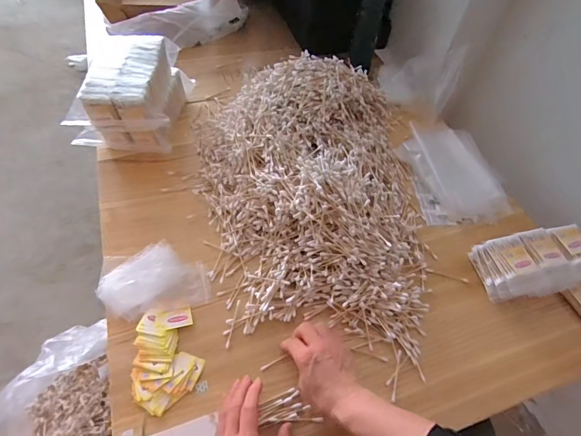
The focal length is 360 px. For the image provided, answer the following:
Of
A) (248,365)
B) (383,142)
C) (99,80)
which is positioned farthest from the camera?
(383,142)

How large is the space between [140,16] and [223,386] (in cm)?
87.1

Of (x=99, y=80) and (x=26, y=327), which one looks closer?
(x=99, y=80)

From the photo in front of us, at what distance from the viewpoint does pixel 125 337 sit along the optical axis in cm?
49.8

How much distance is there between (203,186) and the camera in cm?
65.6

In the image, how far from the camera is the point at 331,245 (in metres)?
0.54

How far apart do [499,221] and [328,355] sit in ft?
1.27

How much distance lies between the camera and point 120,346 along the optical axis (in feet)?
1.61

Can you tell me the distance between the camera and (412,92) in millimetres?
793

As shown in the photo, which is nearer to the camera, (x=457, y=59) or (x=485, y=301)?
(x=485, y=301)

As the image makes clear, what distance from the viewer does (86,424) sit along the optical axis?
2.414 ft

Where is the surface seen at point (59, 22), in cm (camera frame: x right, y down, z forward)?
(-124.9, -105.7, 195.1)

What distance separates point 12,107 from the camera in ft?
4.81

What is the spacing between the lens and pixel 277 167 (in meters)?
0.60

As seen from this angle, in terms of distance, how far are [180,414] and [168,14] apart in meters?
0.88

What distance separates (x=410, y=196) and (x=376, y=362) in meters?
0.30

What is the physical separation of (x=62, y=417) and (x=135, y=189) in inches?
19.74

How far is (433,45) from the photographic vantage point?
31.53 inches

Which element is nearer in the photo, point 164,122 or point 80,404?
point 164,122

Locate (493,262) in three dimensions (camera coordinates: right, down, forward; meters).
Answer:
(0.299, 0.065, 0.532)

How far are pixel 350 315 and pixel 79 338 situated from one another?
1.968 feet

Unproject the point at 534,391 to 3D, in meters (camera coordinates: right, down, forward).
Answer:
(0.318, 0.226, 0.469)

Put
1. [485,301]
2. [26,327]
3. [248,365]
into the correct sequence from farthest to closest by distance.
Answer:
[26,327]
[485,301]
[248,365]
